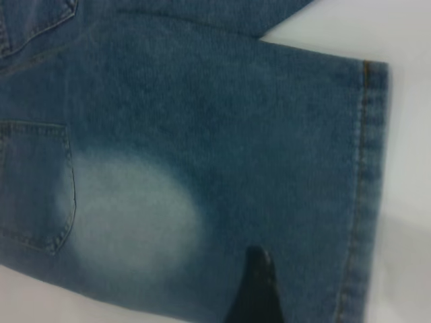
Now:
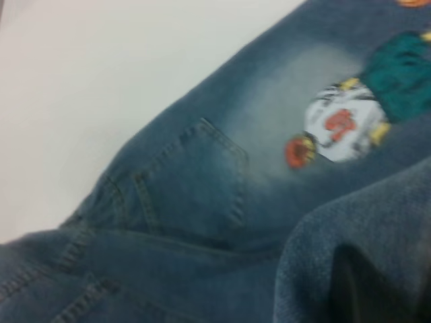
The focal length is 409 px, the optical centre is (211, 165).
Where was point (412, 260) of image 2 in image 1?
on the gripper
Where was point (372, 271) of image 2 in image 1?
on the gripper
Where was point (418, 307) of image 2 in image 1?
on the gripper
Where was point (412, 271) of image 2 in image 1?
on the gripper
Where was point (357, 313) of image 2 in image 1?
on the gripper
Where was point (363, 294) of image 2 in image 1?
on the gripper
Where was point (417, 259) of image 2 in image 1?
on the gripper
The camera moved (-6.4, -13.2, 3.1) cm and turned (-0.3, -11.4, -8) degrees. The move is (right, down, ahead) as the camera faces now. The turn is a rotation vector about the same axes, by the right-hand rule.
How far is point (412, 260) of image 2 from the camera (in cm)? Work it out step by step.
In image 1: it moves with the camera, so can't triangulate
Estimated depth ≈ 11.3 cm
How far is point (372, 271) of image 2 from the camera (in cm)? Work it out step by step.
In image 1: it moves with the camera, so can't triangulate
Estimated depth ≈ 10.7 cm
